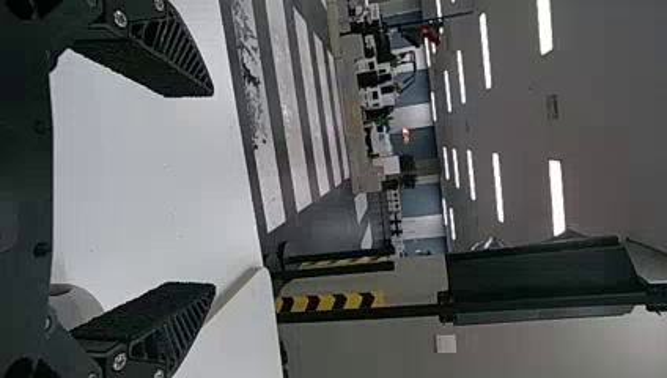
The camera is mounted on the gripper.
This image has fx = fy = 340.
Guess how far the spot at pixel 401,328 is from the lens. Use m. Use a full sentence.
The camera sees the spot at pixel 401,328 at a depth of 2.260 m.
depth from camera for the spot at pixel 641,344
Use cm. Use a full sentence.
Seen from the camera, the spot at pixel 641,344 lies at a depth of 200.7 cm.
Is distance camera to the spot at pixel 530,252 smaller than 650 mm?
Nope
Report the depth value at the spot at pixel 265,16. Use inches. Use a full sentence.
Seen from the camera, the spot at pixel 265,16 lies at a depth of 116.0 in.
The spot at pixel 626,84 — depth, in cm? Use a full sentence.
The estimated depth of the spot at pixel 626,84 from the camera is 247.4 cm.
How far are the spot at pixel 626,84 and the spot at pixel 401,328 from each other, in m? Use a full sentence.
The spot at pixel 626,84 and the spot at pixel 401,328 are 2.395 m apart.
